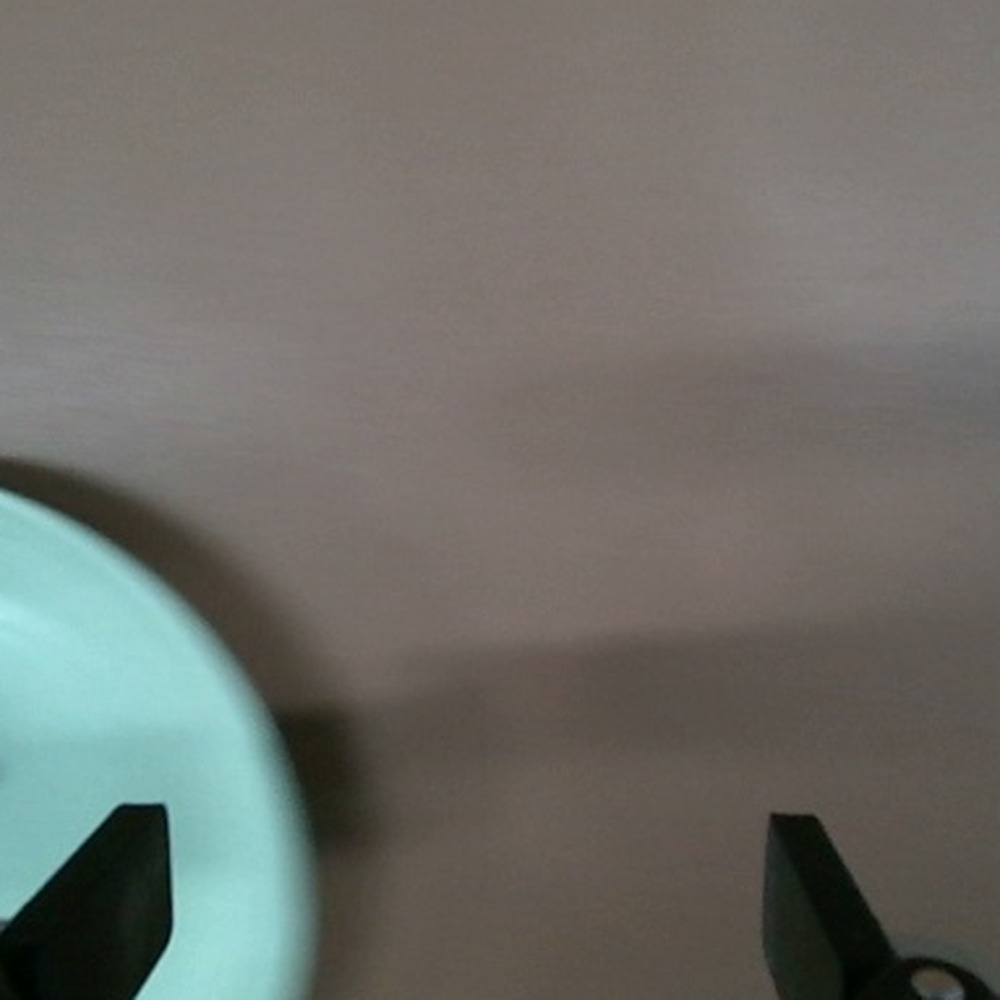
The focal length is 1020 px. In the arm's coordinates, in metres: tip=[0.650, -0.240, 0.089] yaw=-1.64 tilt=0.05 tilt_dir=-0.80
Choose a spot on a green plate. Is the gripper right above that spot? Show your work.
Green plate: at (82, 625)
Going straight down, the gripper lands at: (481, 704)
Gap right in the image: about -0.096 m
Gap up in the image: about 0.024 m
Image right, in the arm's axes = (cos(yaw), sin(yaw)) = (cos(-1.64), sin(-1.64)) = (-0.069, -0.998)
Image up, in the arm's axes = (-sin(yaw), cos(yaw)) = (0.998, -0.069)
Move = gap right * image right + gap up * image up = -0.096 * (-0.069, -0.998) + 0.024 * (0.998, -0.069) = (0.031, 0.094) m
Target = tip + move = (0.650, -0.240) + (0.031, 0.094) = (0.681, -0.146) m
Distance to move = sqrt(0.031^2 + 0.094^2) = 0.099 m
Lined up (within 0.02 m)? 0.099 >= 0.02, so no
